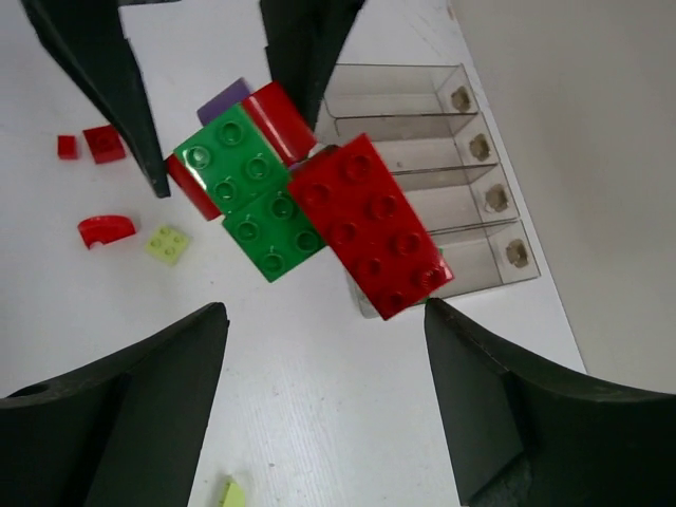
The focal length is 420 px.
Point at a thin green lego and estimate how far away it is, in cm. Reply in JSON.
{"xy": [167, 243], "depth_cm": 42.5}
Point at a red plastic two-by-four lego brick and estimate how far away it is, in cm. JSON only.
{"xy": [345, 190], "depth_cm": 14.1}
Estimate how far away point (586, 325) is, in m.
0.58
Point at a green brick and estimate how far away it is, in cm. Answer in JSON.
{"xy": [228, 155], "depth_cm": 16.1}
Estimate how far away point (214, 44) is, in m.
0.53
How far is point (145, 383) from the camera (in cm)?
8.7
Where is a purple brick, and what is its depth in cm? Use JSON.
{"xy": [238, 90], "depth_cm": 22.4}
